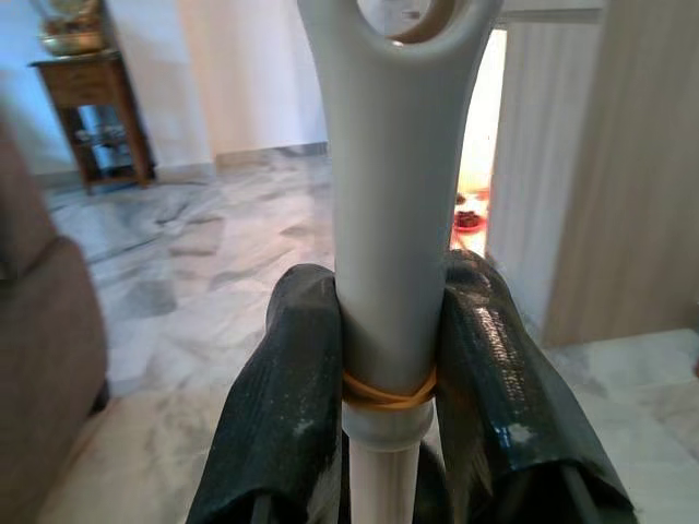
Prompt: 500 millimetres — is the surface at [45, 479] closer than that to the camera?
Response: no

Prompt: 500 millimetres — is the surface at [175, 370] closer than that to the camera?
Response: no

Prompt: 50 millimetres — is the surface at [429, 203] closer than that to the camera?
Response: no

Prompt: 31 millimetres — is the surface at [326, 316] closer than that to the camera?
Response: no

